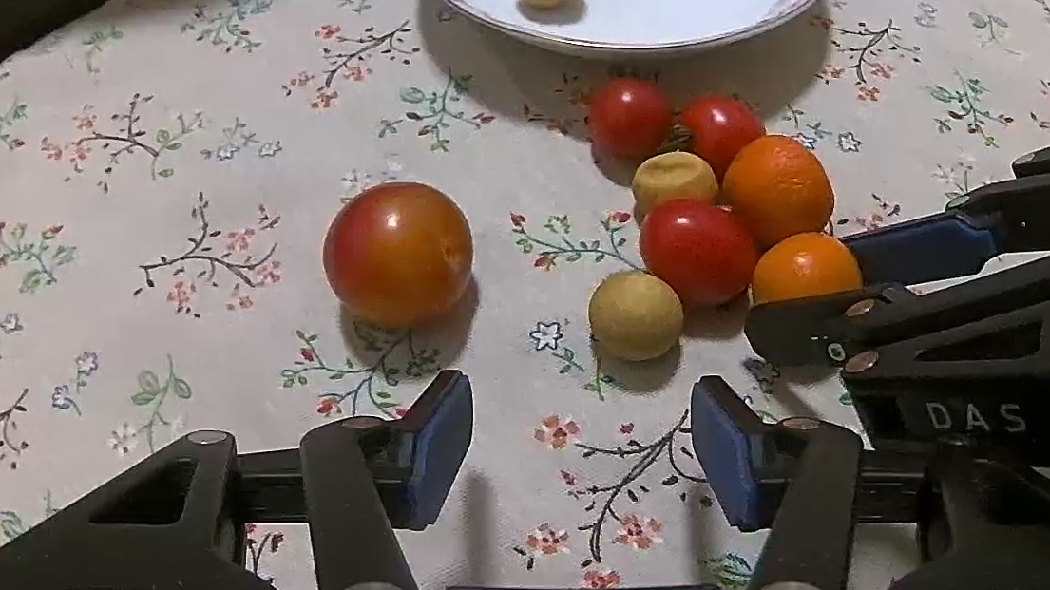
Question: As a shutter curtain closes across the frame starting from the left, which is hidden last, the red-orange tomato near 400,242 or the red tomato near 696,247?
Answer: The red tomato.

Question: If the red-orange tomato near 400,242 is nudged a bit to the left in the camera view, does the horizontal gap between it and the red tomato near 696,247 shrink?
Answer: No.

